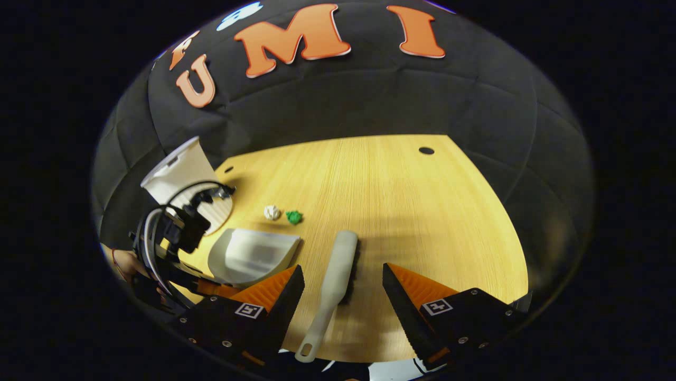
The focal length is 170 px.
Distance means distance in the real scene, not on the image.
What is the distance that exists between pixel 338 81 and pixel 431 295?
0.560 meters

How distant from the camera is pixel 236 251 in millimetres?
280

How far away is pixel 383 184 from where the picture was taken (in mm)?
377

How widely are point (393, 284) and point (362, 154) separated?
1.450 ft

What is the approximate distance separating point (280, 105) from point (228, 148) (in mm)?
342

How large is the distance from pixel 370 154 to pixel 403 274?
429 mm

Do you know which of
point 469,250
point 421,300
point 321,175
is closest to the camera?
point 421,300

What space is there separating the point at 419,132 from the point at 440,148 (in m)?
0.111

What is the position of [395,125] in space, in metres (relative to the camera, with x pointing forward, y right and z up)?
(0.512, 0.193, 0.268)

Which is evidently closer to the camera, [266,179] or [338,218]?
[338,218]

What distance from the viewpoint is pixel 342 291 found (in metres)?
0.179

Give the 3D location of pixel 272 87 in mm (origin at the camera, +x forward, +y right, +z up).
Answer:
(402, -210, 387)

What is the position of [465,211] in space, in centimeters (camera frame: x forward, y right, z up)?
(27.2, 25.7, -3.8)

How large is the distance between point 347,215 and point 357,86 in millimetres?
423

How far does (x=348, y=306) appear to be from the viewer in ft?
0.633

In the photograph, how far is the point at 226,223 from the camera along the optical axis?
1.194 feet

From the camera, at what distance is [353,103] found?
46.1 cm

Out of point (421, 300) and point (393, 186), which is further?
point (393, 186)

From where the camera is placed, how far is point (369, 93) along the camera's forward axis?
0.427 meters

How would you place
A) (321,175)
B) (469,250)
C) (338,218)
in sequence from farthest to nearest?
(321,175), (338,218), (469,250)

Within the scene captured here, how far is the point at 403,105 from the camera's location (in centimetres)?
44.6

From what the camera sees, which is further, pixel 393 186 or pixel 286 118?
pixel 286 118

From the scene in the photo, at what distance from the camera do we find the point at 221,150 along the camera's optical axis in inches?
24.05
